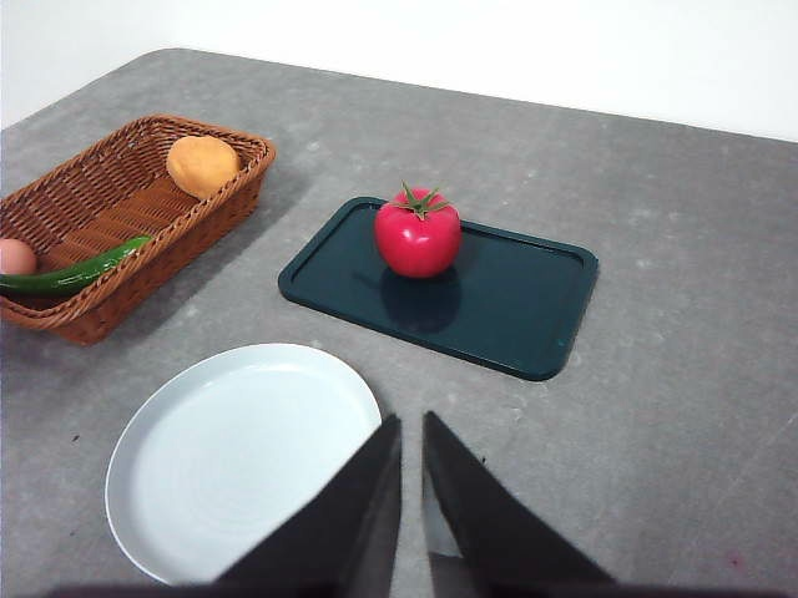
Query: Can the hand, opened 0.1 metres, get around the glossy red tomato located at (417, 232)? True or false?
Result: true
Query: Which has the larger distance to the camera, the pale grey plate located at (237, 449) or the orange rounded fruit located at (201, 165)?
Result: the orange rounded fruit
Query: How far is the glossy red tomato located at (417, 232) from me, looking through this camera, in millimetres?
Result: 472 millimetres
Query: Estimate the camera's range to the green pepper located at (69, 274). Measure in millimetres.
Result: 490 millimetres
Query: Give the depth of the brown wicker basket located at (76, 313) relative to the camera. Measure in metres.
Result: 0.427 metres
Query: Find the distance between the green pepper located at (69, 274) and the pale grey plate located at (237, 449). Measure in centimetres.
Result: 23.3 centimetres
